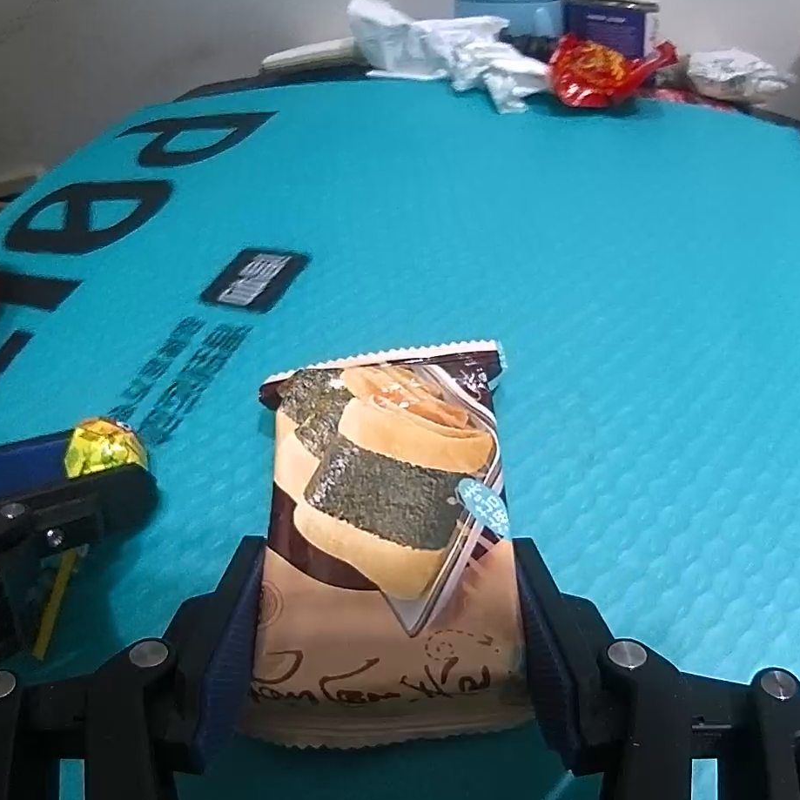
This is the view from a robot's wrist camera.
the brown seaweed snack packet - width	0.052 metres
